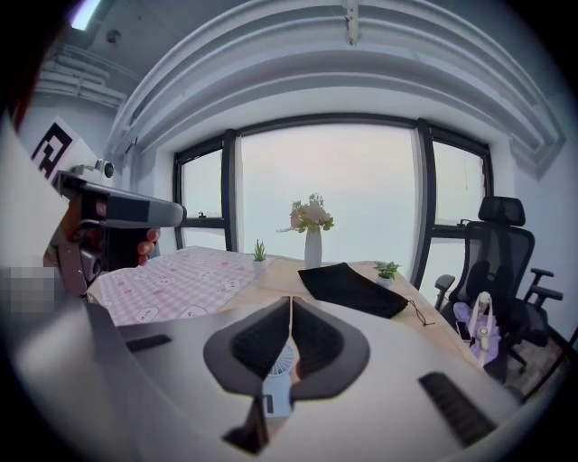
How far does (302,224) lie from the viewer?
0.513 m

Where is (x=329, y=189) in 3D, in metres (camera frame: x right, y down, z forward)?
(0.292, -0.332, 1.043)

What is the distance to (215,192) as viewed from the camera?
4.219 feet

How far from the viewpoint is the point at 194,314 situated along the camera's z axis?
298mm

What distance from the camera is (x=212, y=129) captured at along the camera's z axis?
3.290ft

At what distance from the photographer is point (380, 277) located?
0.433 meters

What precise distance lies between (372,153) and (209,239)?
175.7 cm

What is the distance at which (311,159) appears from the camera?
103.7cm

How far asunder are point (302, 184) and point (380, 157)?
0.680 meters

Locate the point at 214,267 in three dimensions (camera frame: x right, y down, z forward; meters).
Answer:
(-0.388, 0.180, 0.613)

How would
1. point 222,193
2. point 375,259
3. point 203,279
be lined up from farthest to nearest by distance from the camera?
point 222,193, point 375,259, point 203,279

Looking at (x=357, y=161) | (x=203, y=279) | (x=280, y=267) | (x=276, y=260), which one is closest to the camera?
(x=203, y=279)

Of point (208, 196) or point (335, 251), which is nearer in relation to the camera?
point (335, 251)

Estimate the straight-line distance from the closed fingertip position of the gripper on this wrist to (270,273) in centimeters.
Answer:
50.2

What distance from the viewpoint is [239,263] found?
2.200 ft

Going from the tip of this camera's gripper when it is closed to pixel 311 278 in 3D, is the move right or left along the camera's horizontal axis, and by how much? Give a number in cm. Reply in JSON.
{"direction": "right", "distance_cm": 8.0}

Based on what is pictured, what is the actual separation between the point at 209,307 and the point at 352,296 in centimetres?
44.5

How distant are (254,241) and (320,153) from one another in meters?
0.985

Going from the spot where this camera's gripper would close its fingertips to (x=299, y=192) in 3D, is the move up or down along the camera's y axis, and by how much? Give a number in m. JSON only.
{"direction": "up", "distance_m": 0.376}

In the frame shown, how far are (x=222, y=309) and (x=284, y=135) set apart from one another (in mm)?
1294

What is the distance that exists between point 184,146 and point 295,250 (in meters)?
1.757

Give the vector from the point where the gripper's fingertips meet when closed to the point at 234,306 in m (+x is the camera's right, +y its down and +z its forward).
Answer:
(-0.166, 0.171, 0.252)

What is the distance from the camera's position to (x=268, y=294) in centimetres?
42.9

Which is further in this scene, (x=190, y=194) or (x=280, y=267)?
(x=190, y=194)

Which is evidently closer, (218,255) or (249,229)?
(218,255)

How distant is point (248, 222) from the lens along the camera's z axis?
1278 mm

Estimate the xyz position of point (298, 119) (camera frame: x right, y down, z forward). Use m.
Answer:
(0.049, -0.925, 0.938)
